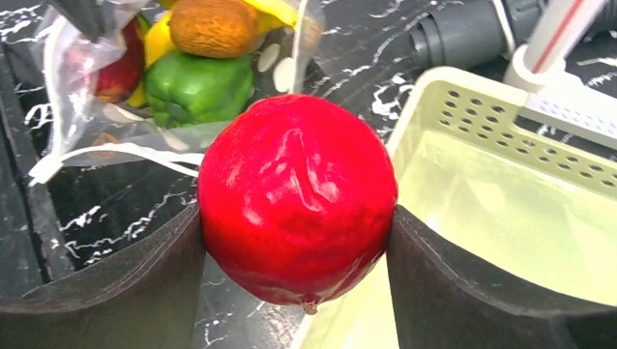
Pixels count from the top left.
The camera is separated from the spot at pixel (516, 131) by 28.7 centimetres.
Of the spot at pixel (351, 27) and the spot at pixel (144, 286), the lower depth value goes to the spot at pixel (144, 286).
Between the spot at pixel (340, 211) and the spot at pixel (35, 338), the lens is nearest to the spot at pixel (35, 338).
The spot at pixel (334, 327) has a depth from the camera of 32.3 centimetres.
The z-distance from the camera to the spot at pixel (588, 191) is 31.2 centimetres.
